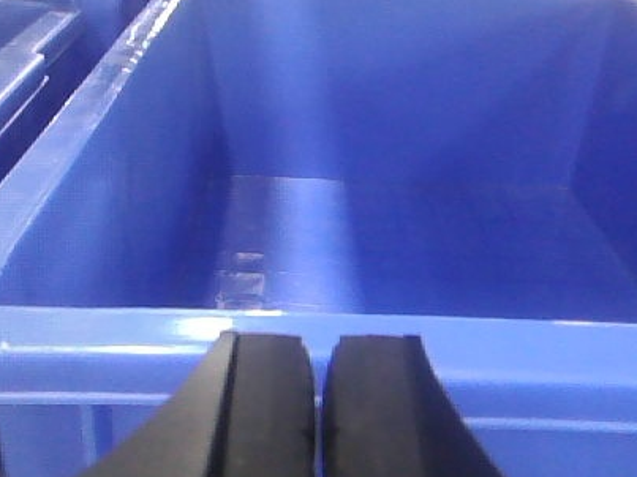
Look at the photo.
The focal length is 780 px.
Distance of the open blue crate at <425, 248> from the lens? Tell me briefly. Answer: Depth: 56.0 cm.
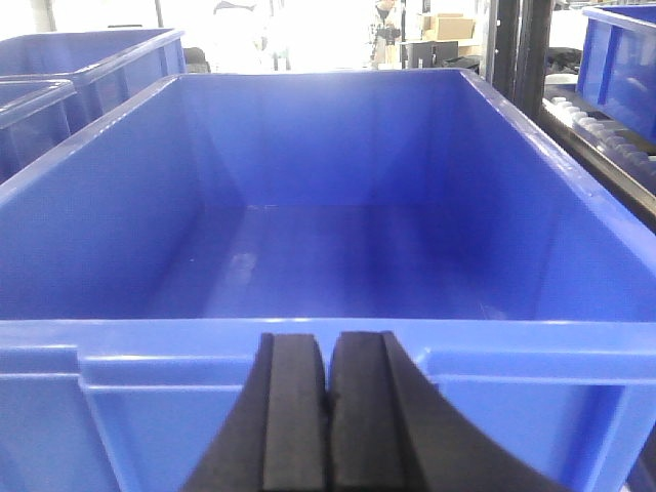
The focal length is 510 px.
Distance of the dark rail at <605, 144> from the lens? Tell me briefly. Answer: Depth: 82.8 cm.
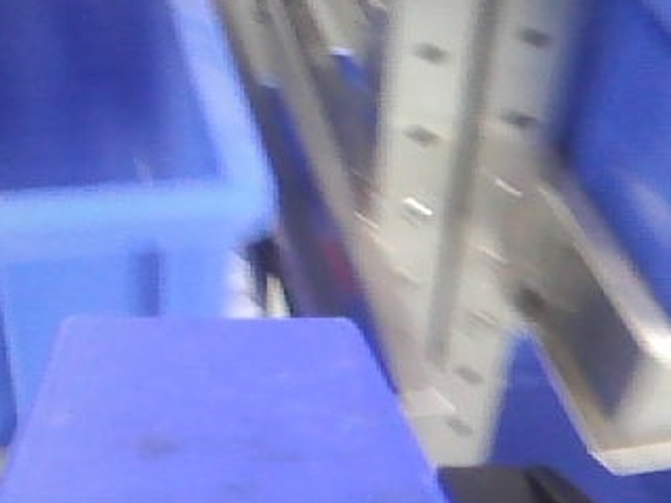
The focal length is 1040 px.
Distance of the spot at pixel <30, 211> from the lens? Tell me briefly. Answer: Depth: 39.2 cm.
